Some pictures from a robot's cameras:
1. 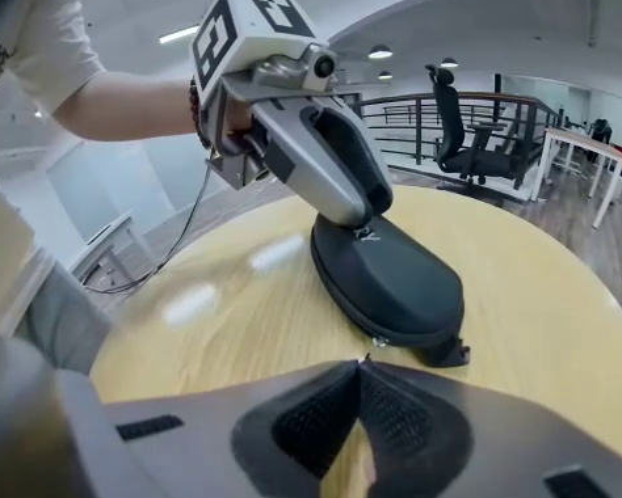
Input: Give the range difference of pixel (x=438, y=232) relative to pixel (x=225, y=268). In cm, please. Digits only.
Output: -6.2
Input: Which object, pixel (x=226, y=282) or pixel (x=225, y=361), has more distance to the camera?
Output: pixel (x=226, y=282)
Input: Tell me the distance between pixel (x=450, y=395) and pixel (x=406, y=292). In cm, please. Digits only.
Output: 5.9
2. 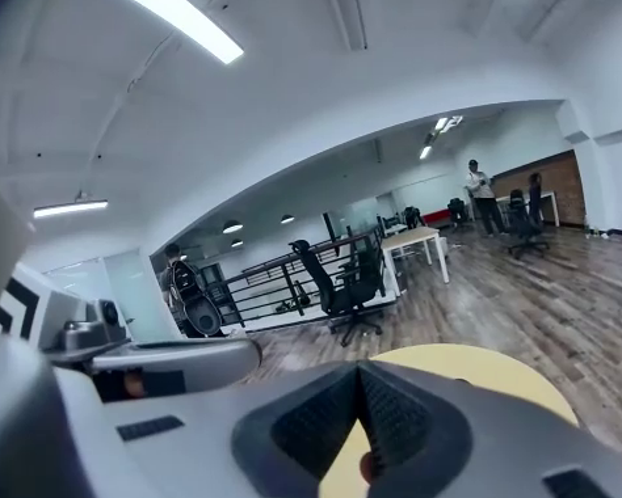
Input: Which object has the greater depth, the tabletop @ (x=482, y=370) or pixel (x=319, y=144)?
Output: pixel (x=319, y=144)
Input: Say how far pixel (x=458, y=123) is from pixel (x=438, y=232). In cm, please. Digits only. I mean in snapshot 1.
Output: 173.9
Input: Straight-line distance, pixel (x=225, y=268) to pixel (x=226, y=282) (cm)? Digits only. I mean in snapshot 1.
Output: 3.1
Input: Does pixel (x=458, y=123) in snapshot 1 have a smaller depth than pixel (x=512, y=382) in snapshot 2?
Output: no
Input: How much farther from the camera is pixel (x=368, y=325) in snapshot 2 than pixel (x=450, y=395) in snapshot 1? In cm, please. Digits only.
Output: 205.1
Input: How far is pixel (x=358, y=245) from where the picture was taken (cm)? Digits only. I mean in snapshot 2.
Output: 263.8
